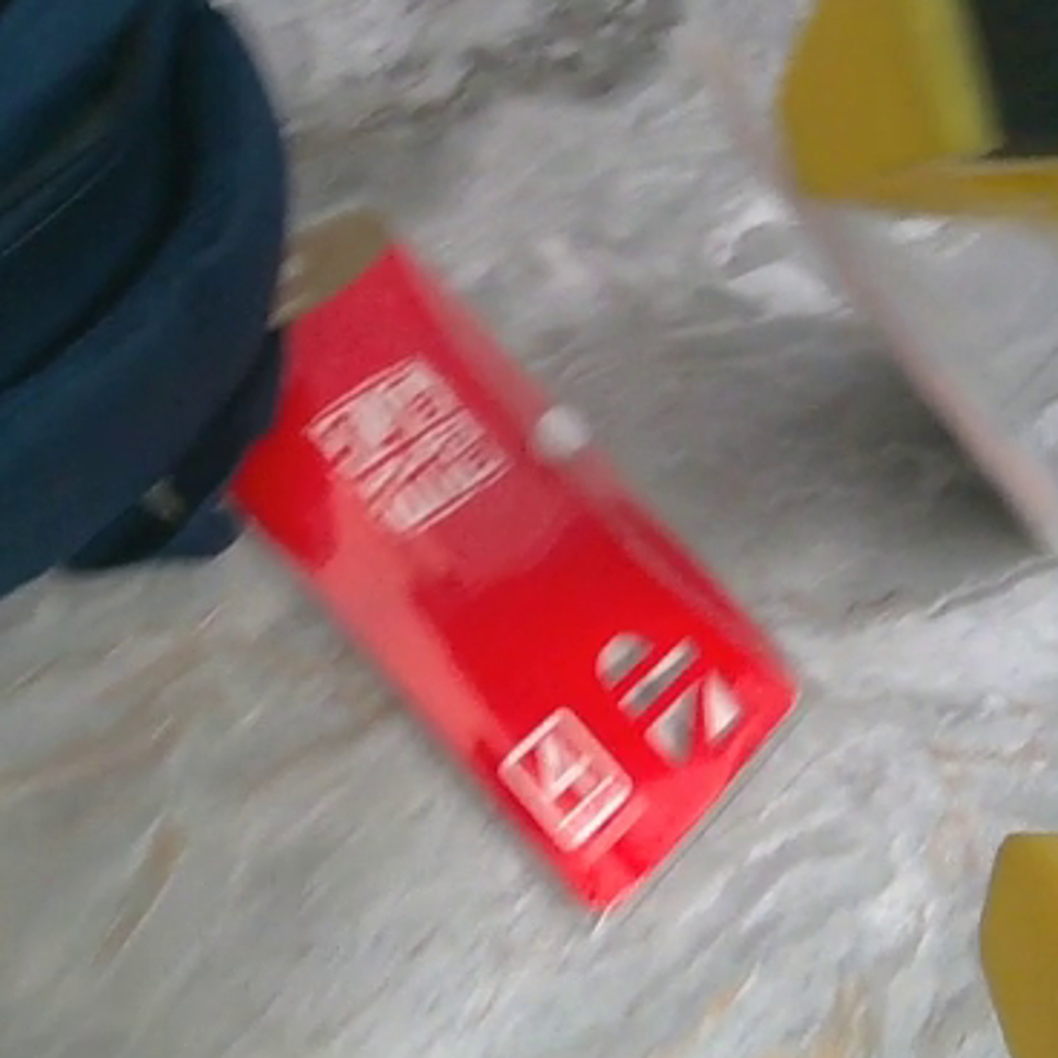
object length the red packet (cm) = 14
